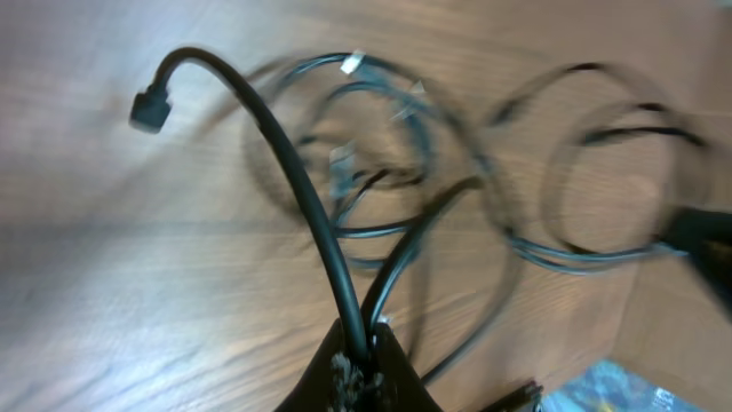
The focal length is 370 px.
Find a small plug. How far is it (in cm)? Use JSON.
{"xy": [151, 107], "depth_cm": 18.9}
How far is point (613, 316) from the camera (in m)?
0.839
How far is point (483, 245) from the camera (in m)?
0.428
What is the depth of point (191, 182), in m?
0.218
